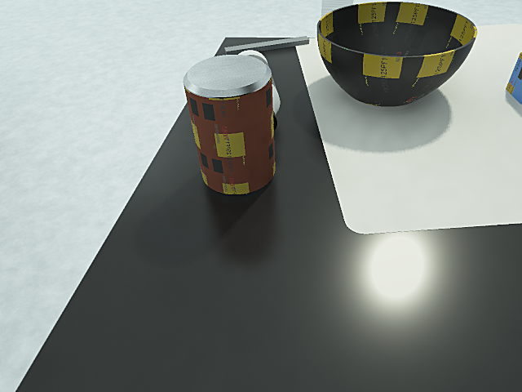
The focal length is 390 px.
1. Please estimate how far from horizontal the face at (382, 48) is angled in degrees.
53
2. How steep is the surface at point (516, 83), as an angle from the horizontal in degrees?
90
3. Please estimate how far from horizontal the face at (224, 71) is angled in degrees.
0
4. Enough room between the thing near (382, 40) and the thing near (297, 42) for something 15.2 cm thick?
No.
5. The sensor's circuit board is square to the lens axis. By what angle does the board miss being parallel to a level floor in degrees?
47
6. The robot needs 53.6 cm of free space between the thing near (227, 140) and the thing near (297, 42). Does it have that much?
No.
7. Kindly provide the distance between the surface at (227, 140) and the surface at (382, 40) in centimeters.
34.0
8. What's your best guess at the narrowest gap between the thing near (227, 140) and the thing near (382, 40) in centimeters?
12.0
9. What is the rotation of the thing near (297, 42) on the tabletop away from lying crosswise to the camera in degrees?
13
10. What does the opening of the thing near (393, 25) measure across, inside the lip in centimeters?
17.5
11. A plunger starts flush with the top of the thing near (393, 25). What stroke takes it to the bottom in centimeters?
7.4
